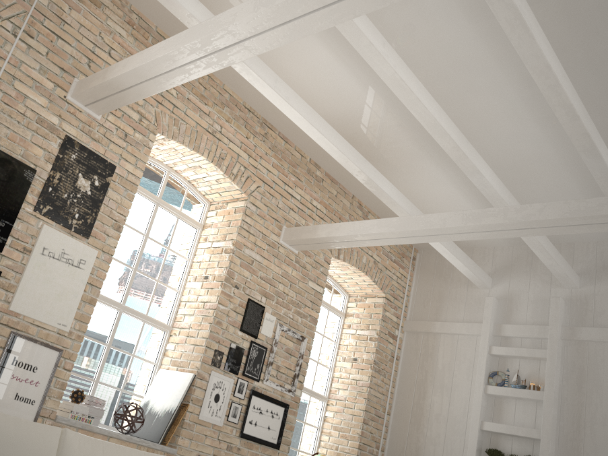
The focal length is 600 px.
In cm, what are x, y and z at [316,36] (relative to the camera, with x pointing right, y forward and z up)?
(12, 584, 185)

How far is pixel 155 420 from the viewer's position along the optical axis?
19.8 feet

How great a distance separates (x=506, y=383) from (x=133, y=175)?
221 inches

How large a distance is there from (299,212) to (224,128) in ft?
5.17

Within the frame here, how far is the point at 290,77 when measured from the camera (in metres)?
6.52

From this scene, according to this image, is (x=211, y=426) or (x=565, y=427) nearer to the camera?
(x=211, y=426)

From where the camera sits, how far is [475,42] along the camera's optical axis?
5.53m

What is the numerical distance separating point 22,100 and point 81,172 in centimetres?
80

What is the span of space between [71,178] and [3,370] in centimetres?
175

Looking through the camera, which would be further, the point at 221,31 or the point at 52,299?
the point at 52,299

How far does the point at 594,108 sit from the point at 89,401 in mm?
5552

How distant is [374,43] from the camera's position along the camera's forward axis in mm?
4815

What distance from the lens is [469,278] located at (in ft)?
29.1

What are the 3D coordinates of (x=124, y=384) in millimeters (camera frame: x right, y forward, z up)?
(-1928, 6310, -1695)

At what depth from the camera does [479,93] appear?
6.16 m

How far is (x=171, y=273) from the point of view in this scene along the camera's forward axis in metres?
6.92

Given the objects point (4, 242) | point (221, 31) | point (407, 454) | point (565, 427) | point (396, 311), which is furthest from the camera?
point (396, 311)

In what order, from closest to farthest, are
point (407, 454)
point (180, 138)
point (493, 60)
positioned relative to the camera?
point (493, 60) → point (180, 138) → point (407, 454)

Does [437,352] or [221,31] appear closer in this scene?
[221,31]

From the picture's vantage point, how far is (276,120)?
290 inches

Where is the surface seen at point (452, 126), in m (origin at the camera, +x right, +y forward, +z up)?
(1.37, 5.79, 0.94)

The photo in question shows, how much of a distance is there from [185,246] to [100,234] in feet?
5.79

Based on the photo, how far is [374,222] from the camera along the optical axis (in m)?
6.68
